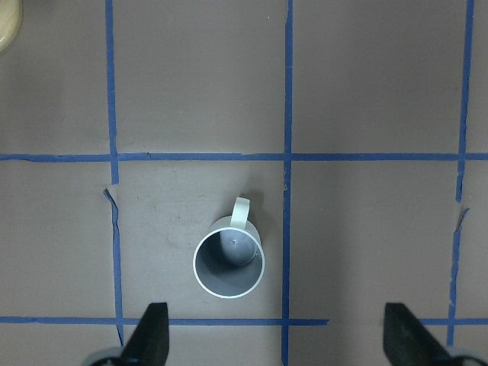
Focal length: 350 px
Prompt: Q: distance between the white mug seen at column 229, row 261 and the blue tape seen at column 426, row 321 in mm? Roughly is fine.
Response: 300

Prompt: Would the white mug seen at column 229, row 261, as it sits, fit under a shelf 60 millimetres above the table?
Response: No.

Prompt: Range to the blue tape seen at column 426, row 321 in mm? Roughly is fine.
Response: 513

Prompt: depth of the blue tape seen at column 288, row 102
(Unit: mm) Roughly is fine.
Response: 484

